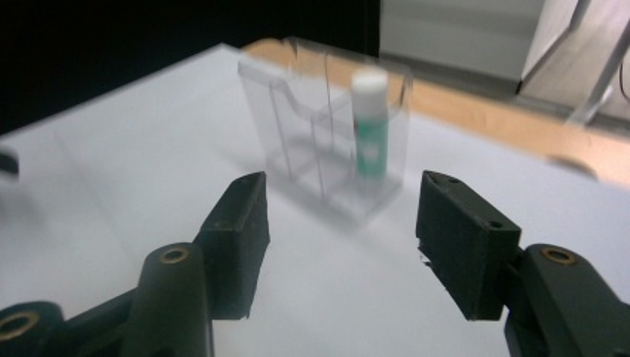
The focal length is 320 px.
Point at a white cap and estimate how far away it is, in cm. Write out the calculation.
Pixel: (369, 87)
Edges: (351, 92), (387, 92)
Apparent size = 387 - 351 = 36 px
True size ~ 2.7 cm
Distance from the camera = focal length * true size / apparent size = 320 * 2.7 / 36 = 24.0 cm
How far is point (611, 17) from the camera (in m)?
2.161
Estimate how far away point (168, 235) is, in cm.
26.1
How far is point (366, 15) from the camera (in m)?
1.579
